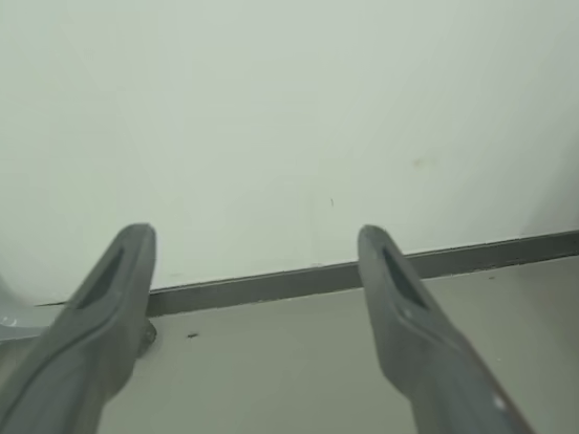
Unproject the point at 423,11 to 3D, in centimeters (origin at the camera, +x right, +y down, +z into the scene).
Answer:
(14.9, -23.2, 58.3)

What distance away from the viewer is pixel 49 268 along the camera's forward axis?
721 millimetres

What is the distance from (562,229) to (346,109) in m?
0.41

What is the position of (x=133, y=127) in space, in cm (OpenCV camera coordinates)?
(-19.1, -11.0, 61.4)

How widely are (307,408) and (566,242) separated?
482mm

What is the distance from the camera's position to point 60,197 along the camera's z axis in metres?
0.66

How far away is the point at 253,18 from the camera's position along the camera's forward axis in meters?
0.56

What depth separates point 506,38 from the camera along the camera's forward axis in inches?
24.19

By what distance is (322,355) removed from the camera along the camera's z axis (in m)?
0.71

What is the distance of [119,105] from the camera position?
0.59 meters

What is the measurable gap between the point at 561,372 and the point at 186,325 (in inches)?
20.25

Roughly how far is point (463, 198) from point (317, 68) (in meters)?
0.30

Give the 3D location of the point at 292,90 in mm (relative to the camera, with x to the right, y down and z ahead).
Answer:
(3, -152, 616)

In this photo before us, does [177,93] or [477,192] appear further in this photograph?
[477,192]

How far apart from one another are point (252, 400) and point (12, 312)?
36.6 cm

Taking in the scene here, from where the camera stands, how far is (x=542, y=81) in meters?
0.65

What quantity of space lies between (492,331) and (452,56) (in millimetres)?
377

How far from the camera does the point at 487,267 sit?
0.82m

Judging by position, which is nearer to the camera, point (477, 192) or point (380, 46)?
point (380, 46)

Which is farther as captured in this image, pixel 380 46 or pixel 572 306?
pixel 572 306

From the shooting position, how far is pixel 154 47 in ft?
1.85
